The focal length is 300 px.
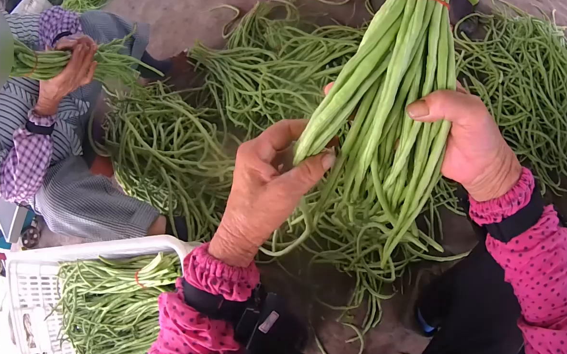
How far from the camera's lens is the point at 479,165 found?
0.208m

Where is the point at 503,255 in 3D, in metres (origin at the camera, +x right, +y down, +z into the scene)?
(0.210, 0.075, 0.217)

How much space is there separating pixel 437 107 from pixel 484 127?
0.041m

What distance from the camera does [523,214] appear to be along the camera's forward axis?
197mm

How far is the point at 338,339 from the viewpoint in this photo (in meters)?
0.632

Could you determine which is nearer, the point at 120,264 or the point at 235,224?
the point at 235,224

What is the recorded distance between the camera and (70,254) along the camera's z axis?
542mm

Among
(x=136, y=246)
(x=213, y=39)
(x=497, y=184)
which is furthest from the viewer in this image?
(x=213, y=39)

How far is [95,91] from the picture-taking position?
70.5 centimetres

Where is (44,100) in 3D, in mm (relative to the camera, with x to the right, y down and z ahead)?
(-462, -148, 413)

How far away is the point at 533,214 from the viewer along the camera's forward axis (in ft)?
0.636

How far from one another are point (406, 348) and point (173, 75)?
1.066 m

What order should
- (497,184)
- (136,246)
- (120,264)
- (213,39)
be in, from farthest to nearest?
(213,39) → (120,264) → (136,246) → (497,184)

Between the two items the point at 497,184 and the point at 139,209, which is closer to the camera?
the point at 497,184

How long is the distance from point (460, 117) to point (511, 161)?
0.073 meters

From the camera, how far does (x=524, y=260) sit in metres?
0.194

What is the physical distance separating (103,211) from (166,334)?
38.0cm

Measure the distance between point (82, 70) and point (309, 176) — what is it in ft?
1.608

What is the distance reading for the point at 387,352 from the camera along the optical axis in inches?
23.81

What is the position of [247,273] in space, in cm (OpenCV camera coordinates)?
(-3.3, 8.7, 25.5)

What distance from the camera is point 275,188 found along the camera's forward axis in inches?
9.15

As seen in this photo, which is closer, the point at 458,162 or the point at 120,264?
the point at 458,162

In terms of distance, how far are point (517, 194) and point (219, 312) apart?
287 millimetres
